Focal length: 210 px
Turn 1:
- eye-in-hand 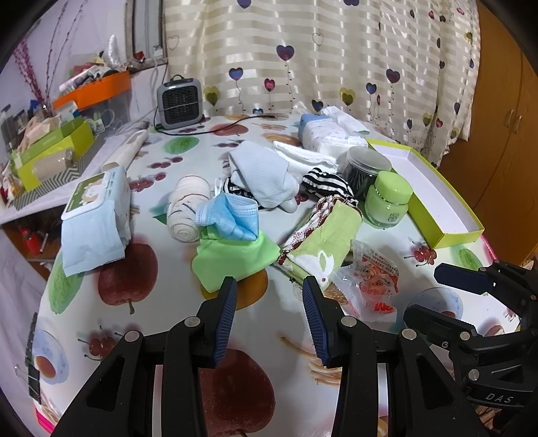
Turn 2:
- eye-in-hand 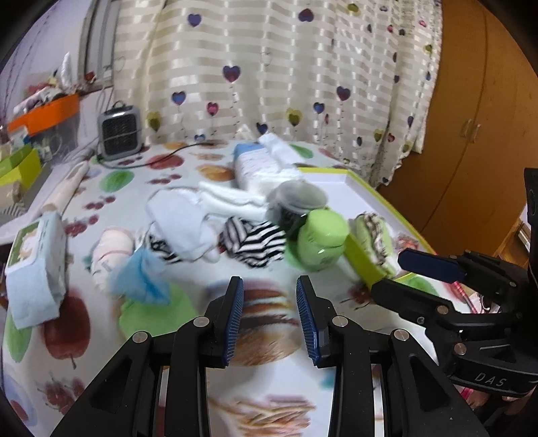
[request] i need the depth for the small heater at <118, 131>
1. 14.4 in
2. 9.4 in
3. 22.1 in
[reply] 1. 14.4 in
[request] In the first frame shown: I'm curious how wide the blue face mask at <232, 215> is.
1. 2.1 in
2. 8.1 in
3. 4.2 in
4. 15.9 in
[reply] 1. 2.1 in
